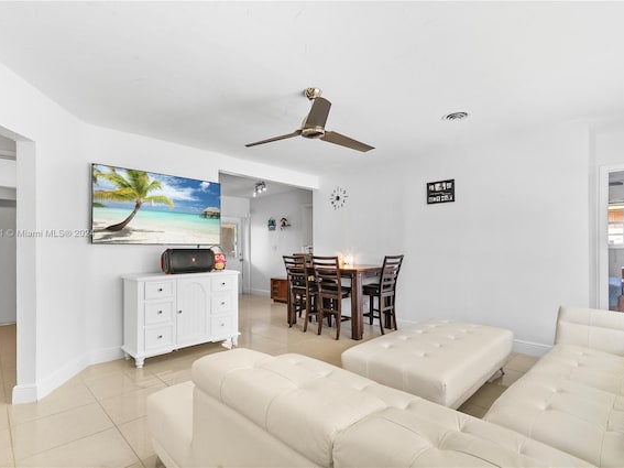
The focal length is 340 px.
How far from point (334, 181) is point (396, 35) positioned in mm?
3665

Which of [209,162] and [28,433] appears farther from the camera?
[209,162]

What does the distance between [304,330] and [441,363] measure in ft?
8.45

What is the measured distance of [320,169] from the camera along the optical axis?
5.23 m

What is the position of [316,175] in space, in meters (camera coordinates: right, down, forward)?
(0.07, -0.98, 5.69)

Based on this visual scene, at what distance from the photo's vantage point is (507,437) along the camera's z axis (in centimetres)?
92

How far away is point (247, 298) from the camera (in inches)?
289

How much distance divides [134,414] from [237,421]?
1.75m

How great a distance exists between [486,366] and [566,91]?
2.17 metres

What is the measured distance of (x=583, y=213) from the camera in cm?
334

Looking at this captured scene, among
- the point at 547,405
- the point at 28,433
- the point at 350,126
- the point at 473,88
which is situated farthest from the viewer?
the point at 350,126

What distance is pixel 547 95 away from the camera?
8.93ft

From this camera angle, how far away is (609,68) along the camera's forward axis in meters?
2.31

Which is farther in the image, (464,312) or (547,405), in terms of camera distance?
(464,312)

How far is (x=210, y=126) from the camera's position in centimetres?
328

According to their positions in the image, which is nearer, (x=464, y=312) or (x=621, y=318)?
(x=621, y=318)

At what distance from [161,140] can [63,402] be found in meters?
2.57

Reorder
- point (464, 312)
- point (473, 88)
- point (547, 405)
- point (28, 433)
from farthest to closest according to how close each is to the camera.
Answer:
point (464, 312), point (473, 88), point (28, 433), point (547, 405)

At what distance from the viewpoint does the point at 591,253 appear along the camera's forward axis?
333cm

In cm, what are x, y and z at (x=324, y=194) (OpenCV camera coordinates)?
(20, -67, 571)

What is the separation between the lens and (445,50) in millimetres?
2052

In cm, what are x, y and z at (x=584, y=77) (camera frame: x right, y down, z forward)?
(192, -110, 243)

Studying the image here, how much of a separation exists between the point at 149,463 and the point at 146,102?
8.26 ft
